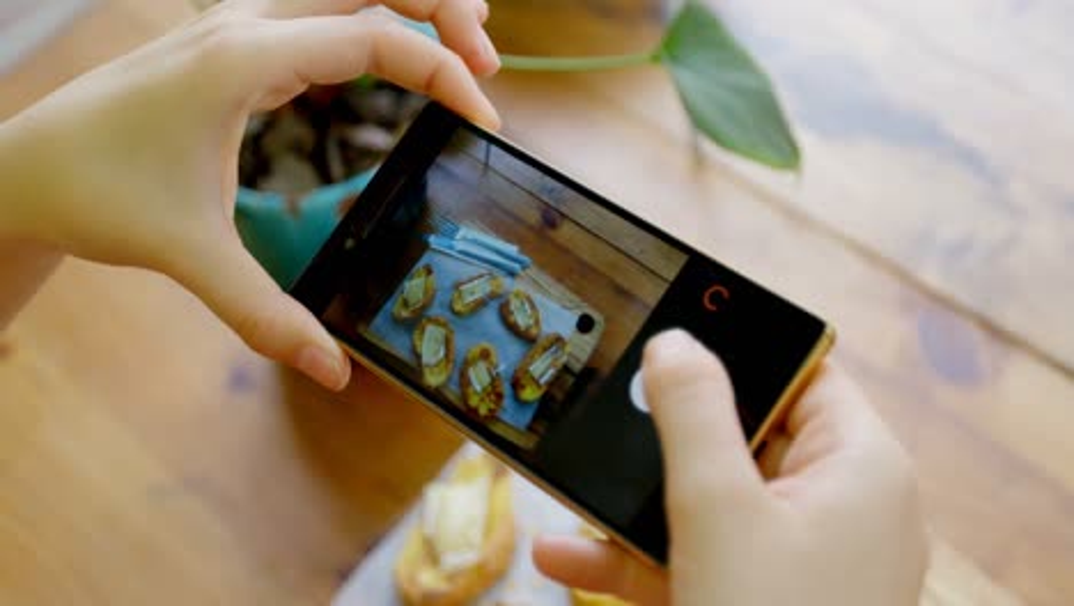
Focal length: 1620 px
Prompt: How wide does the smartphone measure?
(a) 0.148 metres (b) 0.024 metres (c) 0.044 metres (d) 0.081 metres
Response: d

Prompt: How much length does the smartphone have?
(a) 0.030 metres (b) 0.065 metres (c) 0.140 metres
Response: c

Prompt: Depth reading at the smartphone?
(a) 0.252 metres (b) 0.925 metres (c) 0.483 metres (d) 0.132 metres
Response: c

